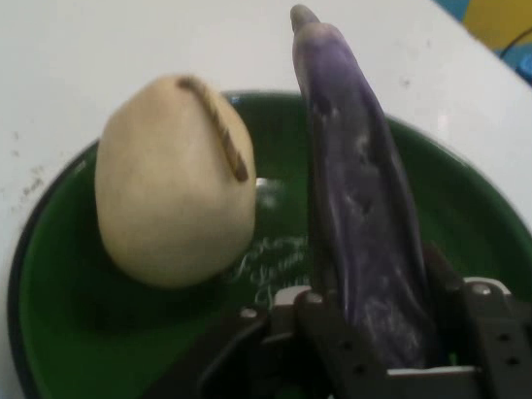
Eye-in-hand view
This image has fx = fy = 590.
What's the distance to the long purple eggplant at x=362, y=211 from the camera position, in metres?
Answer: 0.169 metres
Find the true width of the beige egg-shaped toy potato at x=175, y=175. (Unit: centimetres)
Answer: 6.1 centimetres
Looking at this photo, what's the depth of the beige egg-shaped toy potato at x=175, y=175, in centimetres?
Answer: 21.3 centimetres
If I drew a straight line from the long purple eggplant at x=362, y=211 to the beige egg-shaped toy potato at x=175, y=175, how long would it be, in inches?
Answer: 3.0 inches
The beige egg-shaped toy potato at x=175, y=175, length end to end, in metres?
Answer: 0.088 metres
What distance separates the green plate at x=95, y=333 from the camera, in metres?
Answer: 0.240 metres
